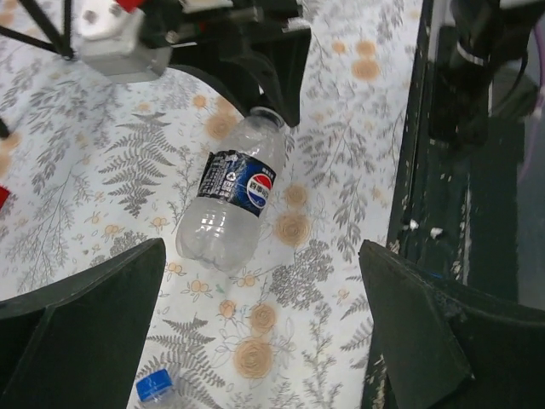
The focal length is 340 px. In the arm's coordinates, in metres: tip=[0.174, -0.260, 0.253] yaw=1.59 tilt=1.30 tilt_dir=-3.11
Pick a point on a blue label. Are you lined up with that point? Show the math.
Blue label: at (237, 179)
Going straight down, the gripper lands at: (276, 311)
Gap right in the image ≈ -0.024 m
Gap up in the image ≈ 0.074 m
Image right, in the arm's axes = (cos(yaw), sin(yaw)) = (cos(1.59), sin(1.59)) = (-0.019, 1.000)
Image up, in the arm's axes = (-sin(yaw), cos(yaw)) = (-1.000, -0.019)
Move = gap right × image right + gap up × image up = -0.024 × (-0.019, 1.000) + 0.074 × (-1.000, -0.019) = (-0.074, -0.025) m
New position = tip + move = (0.174, -0.260) + (-0.074, -0.025) = (0.100, -0.285) m
Distance to move = √((-0.074)² + (-0.025)²) = 0.078 m
Lined up (within 0.02 m)? 0.078 ≥ 0.02, so no
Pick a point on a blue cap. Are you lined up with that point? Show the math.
Blue cap: at (156, 383)
Going straight down, the gripper lands at: (276, 311)
Gap right in the image ≈ -0.108 m
Gap up in the image ≈ -0.068 m
Image right, in the arm's axes = (cos(yaw), sin(yaw)) = (cos(1.59), sin(1.59)) = (-0.019, 1.000)
Image up, in the arm's axes = (-sin(yaw), cos(yaw)) = (-1.000, -0.019)
Move = gap right × image right + gap up × image up = -0.108 × (-0.019, 1.000) + (-0.068) × (-1.000, -0.019) = (0.070, -0.107) m
New position = tip + move = (0.174, -0.260) + (0.070, -0.107) = (0.244, -0.367) m
Distance to move = √(0.070² + (-0.107)²) = 0.128 m
Lined up (within 0.02 m)? 0.128 ≥ 0.02, so no
